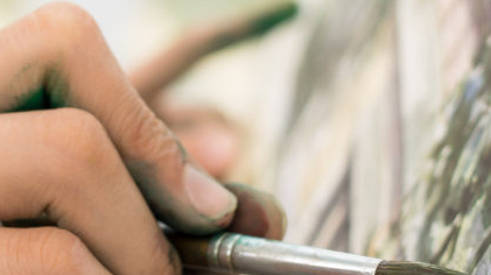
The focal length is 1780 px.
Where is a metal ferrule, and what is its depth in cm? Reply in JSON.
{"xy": [289, 261], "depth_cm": 42.1}
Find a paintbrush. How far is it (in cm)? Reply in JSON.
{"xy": [217, 251], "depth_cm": 44.1}
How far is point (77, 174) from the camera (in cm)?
42.3
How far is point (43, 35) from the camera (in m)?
0.437
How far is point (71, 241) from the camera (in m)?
0.423
